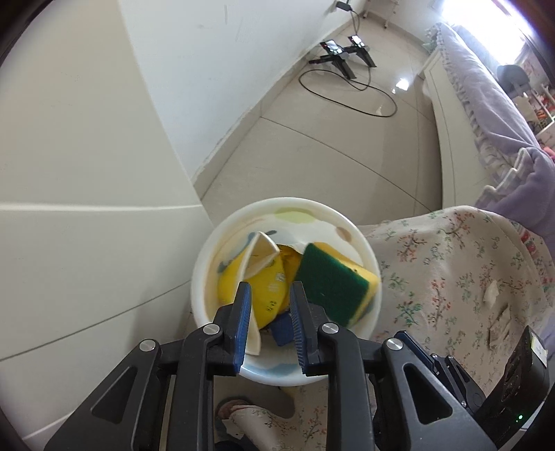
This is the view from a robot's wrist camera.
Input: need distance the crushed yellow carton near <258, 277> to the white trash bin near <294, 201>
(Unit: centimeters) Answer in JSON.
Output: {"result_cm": 9.0}
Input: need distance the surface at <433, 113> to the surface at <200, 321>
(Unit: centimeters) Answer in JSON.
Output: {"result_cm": 137.8}
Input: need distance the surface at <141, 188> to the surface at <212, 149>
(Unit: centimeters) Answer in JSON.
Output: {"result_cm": 36.3}
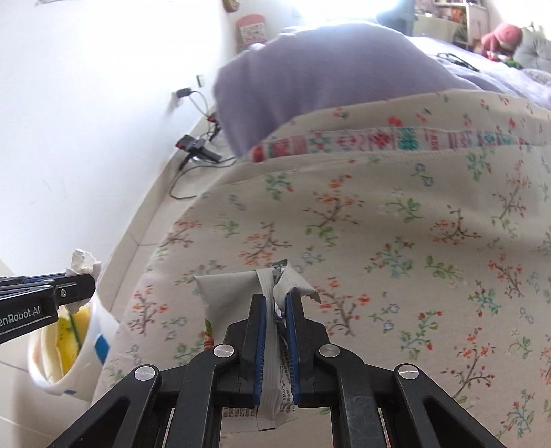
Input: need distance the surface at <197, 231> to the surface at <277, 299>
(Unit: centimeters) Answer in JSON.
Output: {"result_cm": 18.3}
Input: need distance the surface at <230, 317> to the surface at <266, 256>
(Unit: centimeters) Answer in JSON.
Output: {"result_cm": 10.3}
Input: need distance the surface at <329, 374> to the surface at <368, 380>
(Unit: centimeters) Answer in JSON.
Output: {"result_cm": 1.4}
